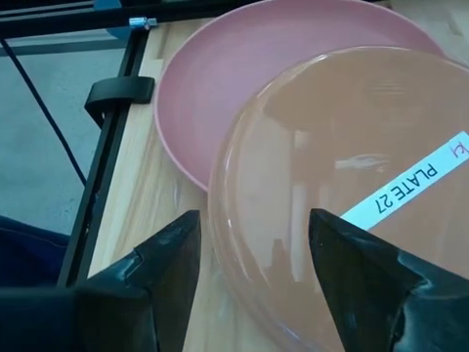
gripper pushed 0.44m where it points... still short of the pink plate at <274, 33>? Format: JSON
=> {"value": false}
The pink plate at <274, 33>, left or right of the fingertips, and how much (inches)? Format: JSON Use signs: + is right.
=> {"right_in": 1.2}
